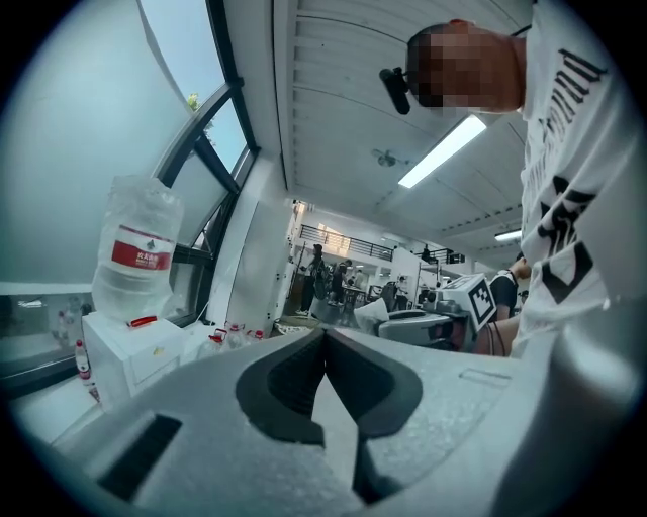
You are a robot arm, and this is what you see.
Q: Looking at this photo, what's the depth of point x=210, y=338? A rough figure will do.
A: About 98 centimetres.
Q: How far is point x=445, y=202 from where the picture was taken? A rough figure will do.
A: About 225 centimetres.
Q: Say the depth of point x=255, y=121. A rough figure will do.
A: About 129 centimetres.
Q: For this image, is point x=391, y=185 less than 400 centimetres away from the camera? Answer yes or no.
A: Yes.
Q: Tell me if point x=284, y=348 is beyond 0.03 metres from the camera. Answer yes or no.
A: Yes.
